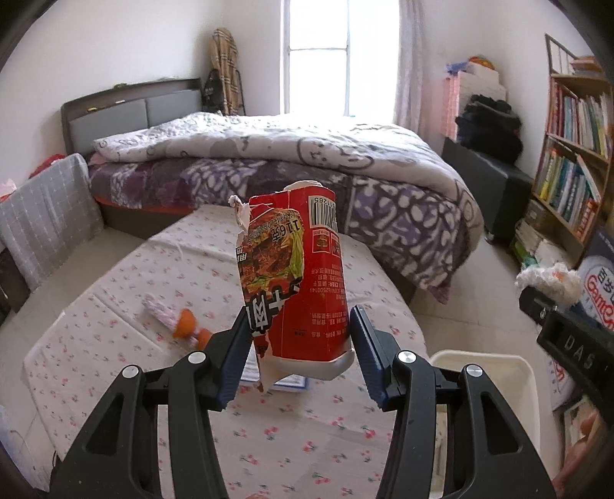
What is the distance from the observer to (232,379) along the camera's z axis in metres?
0.07

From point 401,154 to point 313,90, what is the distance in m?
2.18

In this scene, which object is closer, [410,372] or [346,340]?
[410,372]

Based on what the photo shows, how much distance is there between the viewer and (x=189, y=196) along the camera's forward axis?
2.100 feet

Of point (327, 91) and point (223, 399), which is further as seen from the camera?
point (327, 91)

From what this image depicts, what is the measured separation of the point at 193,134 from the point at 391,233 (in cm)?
76.7

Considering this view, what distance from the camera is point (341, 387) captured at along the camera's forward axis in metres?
0.24

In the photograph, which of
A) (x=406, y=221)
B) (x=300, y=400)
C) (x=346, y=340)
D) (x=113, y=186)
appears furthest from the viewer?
(x=113, y=186)

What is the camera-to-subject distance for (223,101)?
1.99 metres

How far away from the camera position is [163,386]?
6.1cm

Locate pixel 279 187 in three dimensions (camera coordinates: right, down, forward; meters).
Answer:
(-0.054, -0.159, 0.549)

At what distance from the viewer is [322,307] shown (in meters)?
0.10

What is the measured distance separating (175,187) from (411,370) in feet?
2.52

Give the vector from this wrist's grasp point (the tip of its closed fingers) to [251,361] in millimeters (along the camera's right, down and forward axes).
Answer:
(-59, 89, 119)

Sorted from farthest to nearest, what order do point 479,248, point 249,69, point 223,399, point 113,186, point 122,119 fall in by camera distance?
1. point 249,69
2. point 122,119
3. point 479,248
4. point 113,186
5. point 223,399

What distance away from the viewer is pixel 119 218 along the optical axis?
3.100 ft

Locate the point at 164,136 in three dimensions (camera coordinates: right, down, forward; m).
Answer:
(-0.913, -0.781, 1.225)

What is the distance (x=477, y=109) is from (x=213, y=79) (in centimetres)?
237.8

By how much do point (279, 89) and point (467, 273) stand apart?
2498 mm

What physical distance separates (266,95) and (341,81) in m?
0.84

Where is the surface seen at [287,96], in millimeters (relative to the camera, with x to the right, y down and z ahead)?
(-167, -1746, 2192)

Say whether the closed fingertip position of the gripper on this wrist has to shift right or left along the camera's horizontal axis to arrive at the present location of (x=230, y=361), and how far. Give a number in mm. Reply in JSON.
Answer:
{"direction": "left", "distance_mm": 25}

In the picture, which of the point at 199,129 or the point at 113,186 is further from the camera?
the point at 199,129

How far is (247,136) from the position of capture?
64.7cm

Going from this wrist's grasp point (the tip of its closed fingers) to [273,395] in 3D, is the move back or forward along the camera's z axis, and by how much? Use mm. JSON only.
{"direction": "forward", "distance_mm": 105}

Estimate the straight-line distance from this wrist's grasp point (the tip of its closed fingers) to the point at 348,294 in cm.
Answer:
24.0

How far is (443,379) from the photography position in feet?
0.21
